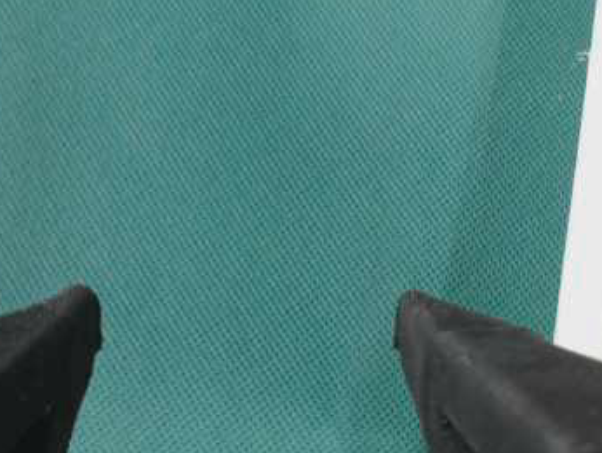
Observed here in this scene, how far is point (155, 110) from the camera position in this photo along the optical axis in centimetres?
25.8

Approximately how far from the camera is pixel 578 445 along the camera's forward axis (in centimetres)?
9.5

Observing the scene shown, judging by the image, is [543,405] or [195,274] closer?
[543,405]

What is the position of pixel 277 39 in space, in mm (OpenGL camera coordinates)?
(-6, 44, -267)

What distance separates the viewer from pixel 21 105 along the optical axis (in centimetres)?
25.5

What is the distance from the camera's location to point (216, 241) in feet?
0.820

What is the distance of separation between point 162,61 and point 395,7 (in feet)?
0.188

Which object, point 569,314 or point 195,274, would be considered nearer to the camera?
point 569,314

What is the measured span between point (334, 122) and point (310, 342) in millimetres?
52

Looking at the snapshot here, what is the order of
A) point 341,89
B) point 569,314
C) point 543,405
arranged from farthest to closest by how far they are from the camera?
point 341,89 > point 569,314 > point 543,405

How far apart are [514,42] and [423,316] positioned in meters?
0.144

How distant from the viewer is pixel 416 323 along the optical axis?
0.487 ft

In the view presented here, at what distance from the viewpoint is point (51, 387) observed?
0.432ft

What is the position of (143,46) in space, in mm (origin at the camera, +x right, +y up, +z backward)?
(-36, 42, -263)

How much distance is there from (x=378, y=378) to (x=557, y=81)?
85mm

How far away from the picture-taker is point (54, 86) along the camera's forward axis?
10.14 inches

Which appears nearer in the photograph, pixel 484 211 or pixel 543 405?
pixel 543 405

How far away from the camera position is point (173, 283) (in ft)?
0.806

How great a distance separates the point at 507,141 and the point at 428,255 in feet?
0.111

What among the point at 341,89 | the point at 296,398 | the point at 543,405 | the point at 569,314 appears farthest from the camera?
the point at 341,89

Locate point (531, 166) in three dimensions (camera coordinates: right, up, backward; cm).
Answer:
(5.3, 1.4, -26.3)

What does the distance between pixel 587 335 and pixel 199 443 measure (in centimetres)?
8.2

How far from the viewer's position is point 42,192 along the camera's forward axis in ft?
0.817
